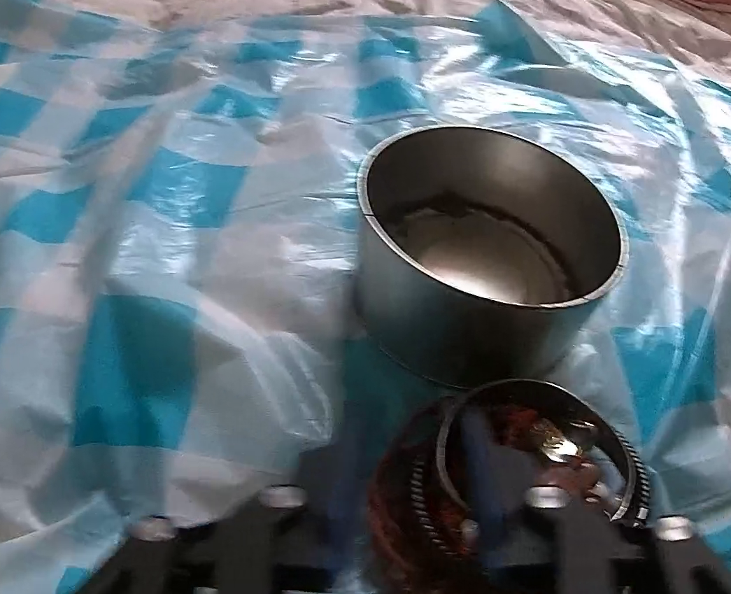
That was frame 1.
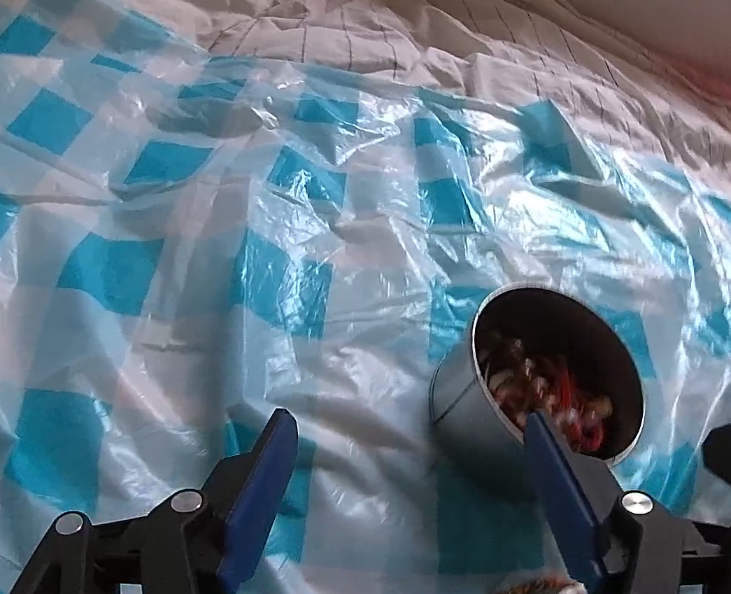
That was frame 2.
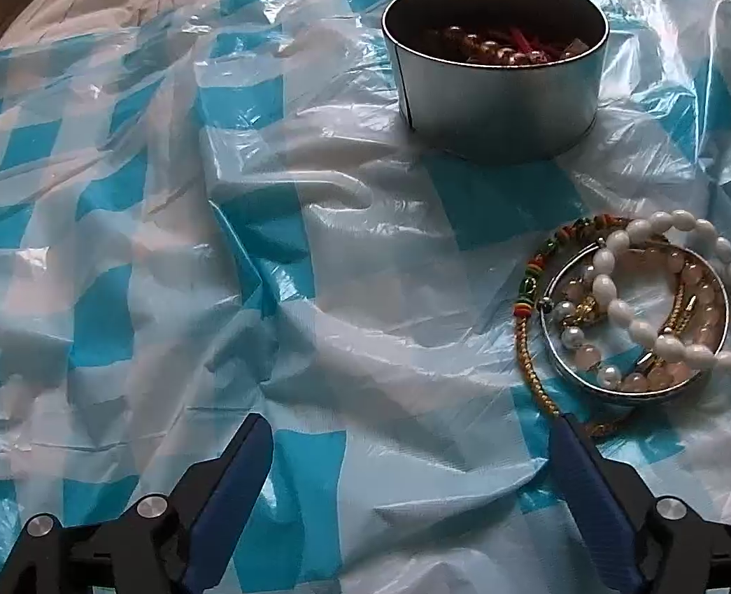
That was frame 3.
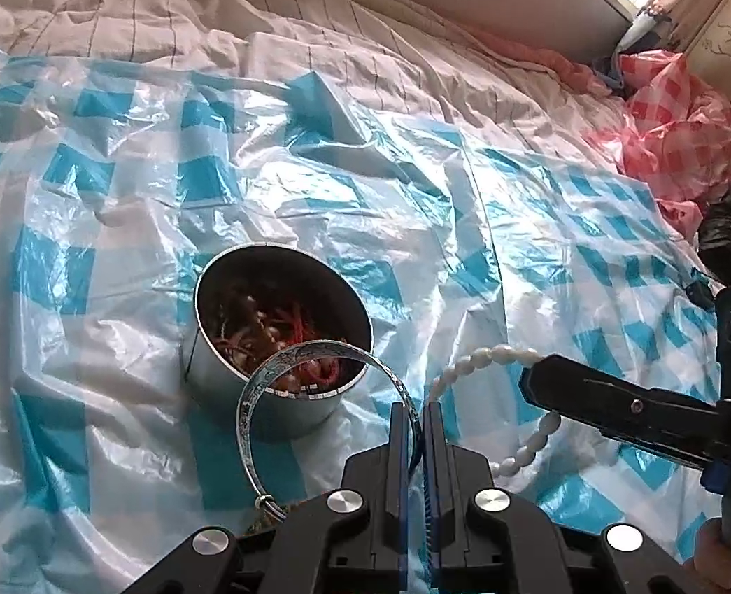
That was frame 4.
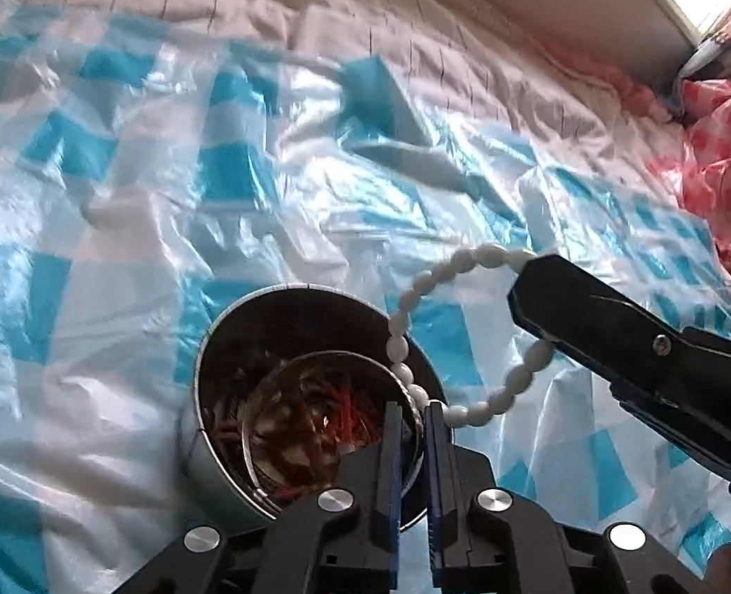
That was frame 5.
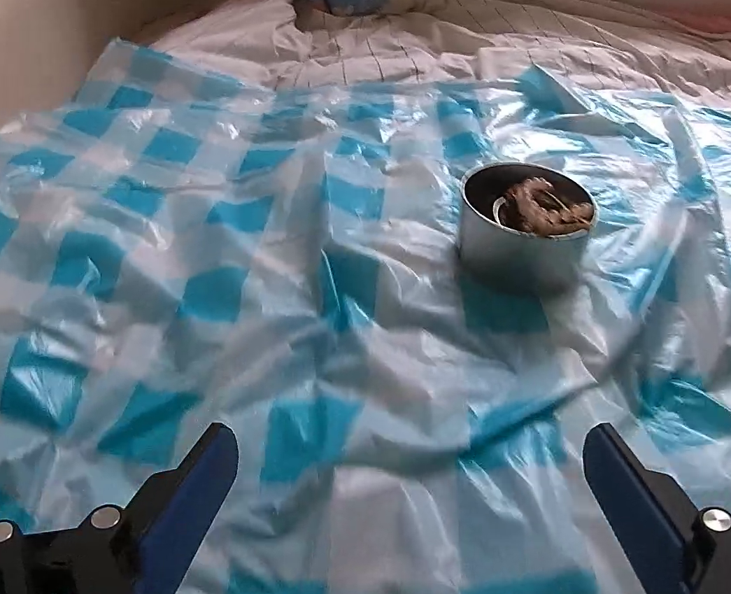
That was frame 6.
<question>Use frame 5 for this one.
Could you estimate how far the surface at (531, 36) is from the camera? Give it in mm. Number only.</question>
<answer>873</answer>
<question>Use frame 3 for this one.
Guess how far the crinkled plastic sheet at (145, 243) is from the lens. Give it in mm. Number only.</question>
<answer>196</answer>
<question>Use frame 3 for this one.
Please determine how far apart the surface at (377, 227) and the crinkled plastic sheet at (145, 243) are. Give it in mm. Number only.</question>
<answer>120</answer>
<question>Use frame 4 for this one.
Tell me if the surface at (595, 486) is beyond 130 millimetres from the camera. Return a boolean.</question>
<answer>true</answer>
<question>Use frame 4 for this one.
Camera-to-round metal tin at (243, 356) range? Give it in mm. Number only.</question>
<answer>217</answer>
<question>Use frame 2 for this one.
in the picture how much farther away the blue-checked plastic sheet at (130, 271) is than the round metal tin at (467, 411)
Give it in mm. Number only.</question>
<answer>47</answer>
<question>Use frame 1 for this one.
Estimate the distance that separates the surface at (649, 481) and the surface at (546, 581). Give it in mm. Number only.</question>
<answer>89</answer>
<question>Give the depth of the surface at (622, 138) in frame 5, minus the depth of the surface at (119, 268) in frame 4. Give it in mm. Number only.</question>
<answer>591</answer>
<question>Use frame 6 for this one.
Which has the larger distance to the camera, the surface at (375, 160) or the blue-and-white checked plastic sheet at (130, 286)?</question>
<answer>surface at (375, 160)</answer>
